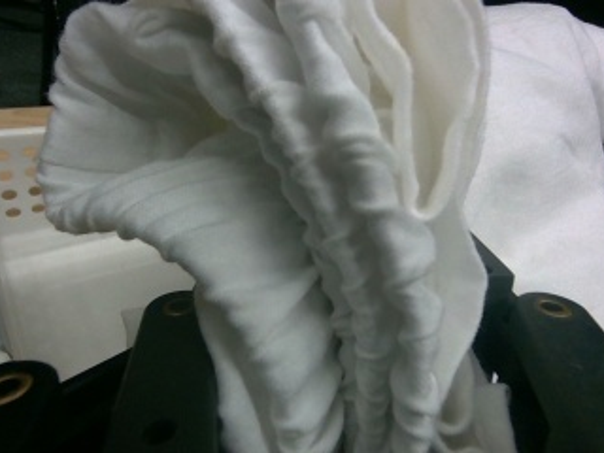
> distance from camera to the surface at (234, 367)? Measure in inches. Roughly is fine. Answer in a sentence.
The camera sees the surface at (234, 367) at a depth of 3 inches.
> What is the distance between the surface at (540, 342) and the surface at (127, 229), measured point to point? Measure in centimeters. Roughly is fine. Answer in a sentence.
The direct distance between the surface at (540, 342) and the surface at (127, 229) works out to 7 centimeters.
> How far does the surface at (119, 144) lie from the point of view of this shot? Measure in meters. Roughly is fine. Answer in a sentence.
The camera is separated from the surface at (119, 144) by 0.08 meters.
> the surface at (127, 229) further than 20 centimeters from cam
Nope.
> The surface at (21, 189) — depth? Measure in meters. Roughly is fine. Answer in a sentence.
The z-distance from the camera to the surface at (21, 189) is 0.27 meters.
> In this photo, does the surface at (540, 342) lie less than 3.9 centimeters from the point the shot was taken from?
Nope.
